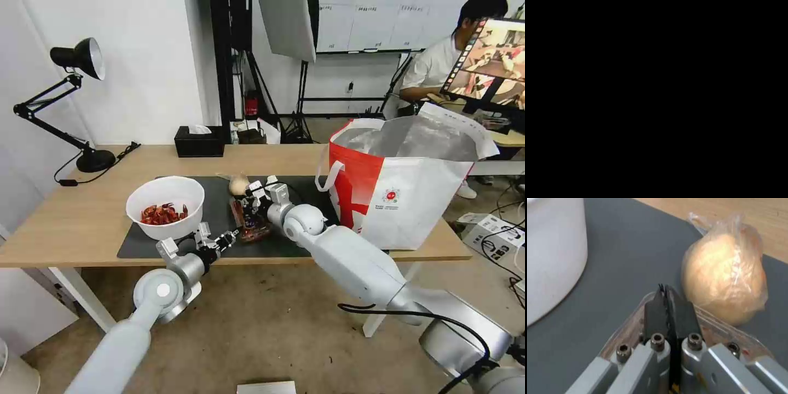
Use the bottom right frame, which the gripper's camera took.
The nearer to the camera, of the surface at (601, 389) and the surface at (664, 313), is the surface at (601, 389).
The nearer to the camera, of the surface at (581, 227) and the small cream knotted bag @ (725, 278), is the small cream knotted bag @ (725, 278).
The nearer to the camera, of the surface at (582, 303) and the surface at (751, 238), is the surface at (751, 238).
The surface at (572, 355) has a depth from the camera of 16.3 cm.
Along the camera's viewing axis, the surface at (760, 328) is 17.1 cm out.
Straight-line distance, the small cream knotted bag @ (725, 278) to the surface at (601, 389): 12.4 cm.
